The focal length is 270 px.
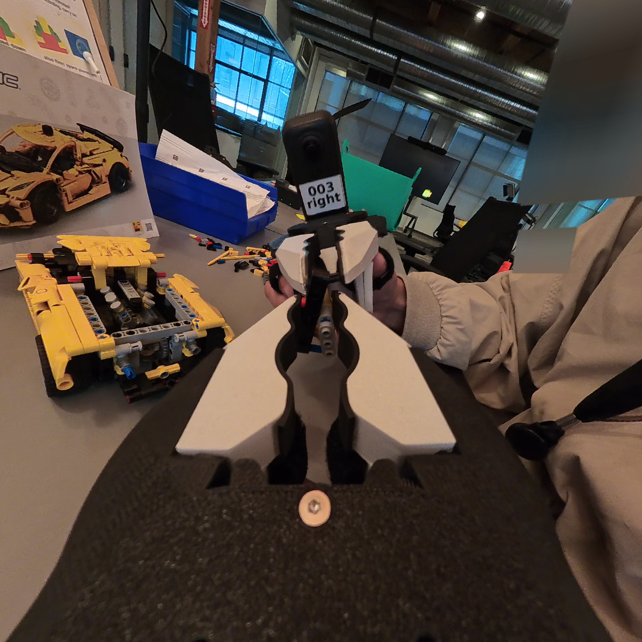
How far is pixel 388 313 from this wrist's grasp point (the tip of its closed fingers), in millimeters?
159

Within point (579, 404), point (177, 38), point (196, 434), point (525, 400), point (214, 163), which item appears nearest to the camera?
point (196, 434)

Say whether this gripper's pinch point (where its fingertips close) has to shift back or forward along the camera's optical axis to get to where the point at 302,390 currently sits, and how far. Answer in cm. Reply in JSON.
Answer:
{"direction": "forward", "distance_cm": 11.9}

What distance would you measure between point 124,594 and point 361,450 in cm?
5.2

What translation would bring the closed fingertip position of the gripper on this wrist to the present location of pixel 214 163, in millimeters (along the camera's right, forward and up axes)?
(-247, 473, 351)

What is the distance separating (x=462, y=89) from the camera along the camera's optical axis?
438.8 cm

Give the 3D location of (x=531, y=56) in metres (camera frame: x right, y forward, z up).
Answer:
(2.865, 3.666, 3.603)

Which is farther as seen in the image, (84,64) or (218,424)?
(84,64)

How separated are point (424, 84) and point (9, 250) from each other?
6469 millimetres

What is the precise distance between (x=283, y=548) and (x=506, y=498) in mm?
45

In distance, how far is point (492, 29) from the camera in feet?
11.594

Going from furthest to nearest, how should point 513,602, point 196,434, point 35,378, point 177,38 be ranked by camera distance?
point 177,38 → point 35,378 → point 196,434 → point 513,602

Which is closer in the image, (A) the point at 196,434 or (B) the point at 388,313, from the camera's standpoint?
(A) the point at 196,434

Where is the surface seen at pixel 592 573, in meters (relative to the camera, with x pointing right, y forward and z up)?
(0.198, 0.196, -0.184)

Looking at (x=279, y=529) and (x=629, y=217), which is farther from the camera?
(x=629, y=217)

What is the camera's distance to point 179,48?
4577 millimetres

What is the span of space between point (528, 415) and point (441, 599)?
34.5 centimetres

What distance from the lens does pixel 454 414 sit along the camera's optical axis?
72mm

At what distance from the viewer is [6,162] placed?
0.255 m

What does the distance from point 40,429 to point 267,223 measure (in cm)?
55.5

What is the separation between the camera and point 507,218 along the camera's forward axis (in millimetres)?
1105

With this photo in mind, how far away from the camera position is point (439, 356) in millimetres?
336

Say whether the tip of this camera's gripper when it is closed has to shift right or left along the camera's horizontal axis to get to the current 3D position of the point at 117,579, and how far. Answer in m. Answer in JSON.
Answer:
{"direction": "left", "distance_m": 0.031}

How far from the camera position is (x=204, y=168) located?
2.066 feet

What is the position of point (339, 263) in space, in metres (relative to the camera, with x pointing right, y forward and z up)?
(0.010, 0.136, 0.029)

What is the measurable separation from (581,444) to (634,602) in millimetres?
91

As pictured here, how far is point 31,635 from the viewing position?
0.039m
